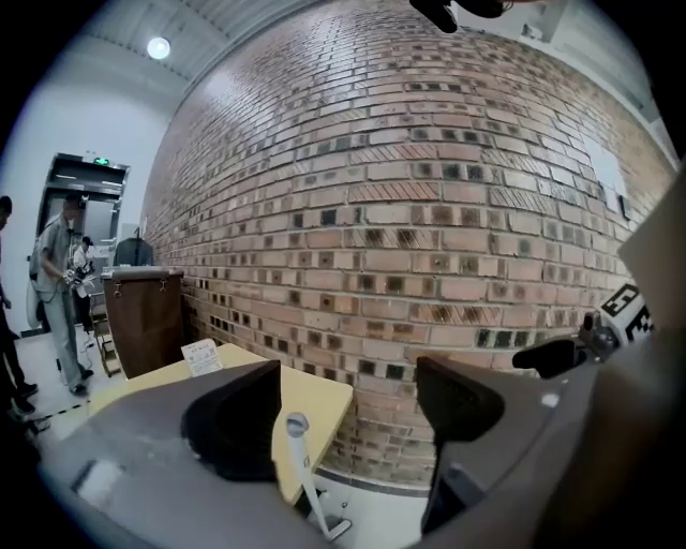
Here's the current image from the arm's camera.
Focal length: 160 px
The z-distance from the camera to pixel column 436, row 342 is 365 millimetres.
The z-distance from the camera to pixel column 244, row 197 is 547 millimetres.
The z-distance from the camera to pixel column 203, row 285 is 686 millimetres.
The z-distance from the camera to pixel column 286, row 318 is 505 millimetres.
